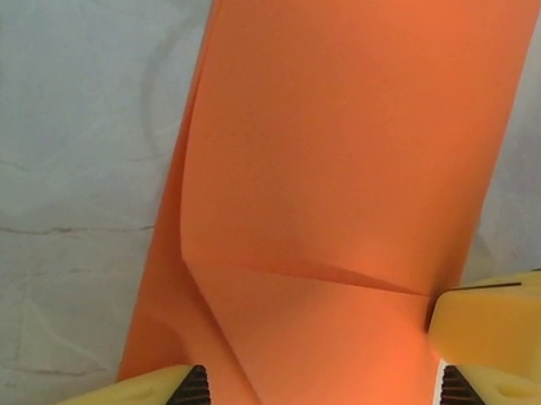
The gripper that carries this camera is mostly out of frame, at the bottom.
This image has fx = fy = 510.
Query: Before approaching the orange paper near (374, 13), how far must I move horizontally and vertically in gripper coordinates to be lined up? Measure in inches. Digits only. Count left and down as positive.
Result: -0.4, -2.4
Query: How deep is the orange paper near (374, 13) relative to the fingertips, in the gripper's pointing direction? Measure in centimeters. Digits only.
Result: 4.7
